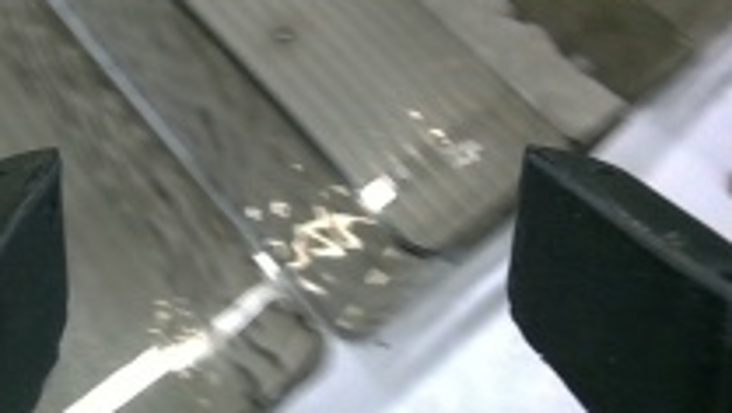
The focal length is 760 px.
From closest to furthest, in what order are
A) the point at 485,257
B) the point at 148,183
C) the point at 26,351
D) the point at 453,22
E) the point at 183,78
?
the point at 26,351
the point at 148,183
the point at 183,78
the point at 485,257
the point at 453,22

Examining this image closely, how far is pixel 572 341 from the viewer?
94 millimetres

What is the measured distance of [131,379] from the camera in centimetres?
25.3

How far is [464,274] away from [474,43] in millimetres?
120

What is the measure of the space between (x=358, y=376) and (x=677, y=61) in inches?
6.26

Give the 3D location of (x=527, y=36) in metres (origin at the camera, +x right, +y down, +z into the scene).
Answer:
(0.069, -0.076, 0.348)

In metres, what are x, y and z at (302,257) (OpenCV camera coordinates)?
(-0.023, 0.018, 0.271)

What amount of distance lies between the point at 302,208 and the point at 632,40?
15.2 cm

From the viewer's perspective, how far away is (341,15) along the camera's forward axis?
36.3 cm

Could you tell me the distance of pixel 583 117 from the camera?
0.350 meters

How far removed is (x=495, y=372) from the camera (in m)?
0.297

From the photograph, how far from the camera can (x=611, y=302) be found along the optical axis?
8.6 centimetres

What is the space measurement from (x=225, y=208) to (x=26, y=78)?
132 mm

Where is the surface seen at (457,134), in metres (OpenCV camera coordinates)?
(0.038, -0.032, 0.346)

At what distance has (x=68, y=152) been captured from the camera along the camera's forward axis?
28.5 centimetres

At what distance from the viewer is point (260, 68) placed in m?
0.334

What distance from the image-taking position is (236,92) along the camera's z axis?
244 millimetres

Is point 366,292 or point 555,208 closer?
point 555,208

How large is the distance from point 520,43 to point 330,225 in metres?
0.156

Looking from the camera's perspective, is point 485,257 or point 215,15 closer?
point 485,257

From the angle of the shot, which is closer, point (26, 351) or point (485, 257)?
point (26, 351)

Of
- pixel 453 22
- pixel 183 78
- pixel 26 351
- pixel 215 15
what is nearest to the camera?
pixel 26 351

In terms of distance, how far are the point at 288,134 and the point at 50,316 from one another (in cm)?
15.0
